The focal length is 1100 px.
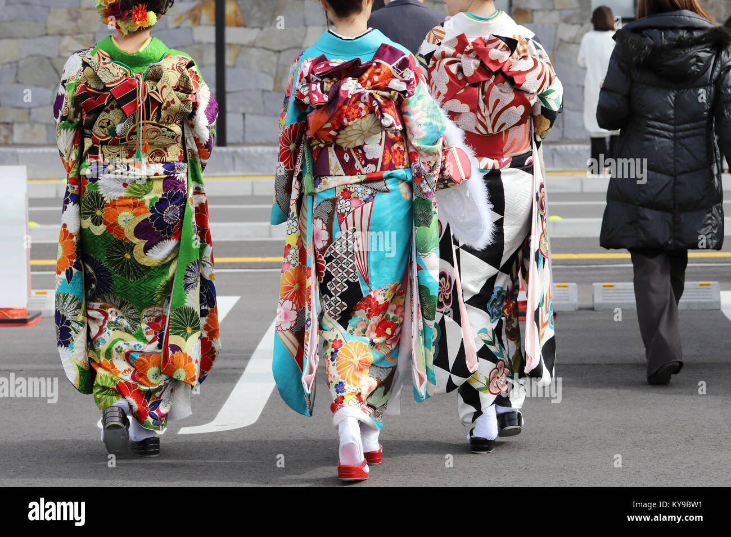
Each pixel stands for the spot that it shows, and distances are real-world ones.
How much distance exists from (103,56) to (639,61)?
8.63 ft

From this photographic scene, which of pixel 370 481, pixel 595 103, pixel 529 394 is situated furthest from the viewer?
pixel 595 103

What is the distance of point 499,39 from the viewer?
4484mm

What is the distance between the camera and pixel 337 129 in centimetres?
411

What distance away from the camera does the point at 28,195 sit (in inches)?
561

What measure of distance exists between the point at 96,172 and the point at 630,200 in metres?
2.73

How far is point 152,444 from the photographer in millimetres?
4516

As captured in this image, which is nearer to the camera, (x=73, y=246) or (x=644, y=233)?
(x=73, y=246)

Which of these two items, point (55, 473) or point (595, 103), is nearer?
point (55, 473)

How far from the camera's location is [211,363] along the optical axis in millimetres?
4723

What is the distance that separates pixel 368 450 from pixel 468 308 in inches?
29.9

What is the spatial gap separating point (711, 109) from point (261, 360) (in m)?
2.73

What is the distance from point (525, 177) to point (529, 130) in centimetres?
20

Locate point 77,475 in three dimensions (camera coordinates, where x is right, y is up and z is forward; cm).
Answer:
(-111, -80, 425)

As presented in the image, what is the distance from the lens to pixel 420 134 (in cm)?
416

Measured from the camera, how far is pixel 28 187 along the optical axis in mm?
14016

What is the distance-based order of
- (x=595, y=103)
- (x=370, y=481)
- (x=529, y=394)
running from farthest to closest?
(x=595, y=103) > (x=529, y=394) > (x=370, y=481)

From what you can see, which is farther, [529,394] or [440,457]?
[529,394]

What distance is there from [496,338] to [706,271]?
15.0 ft

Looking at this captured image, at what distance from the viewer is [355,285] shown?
13.8 ft

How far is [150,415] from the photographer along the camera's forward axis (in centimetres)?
452

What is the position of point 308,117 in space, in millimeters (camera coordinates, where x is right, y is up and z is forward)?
(-216, 572, 4168)

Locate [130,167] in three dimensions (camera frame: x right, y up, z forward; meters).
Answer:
(-0.95, 0.41, 4.47)
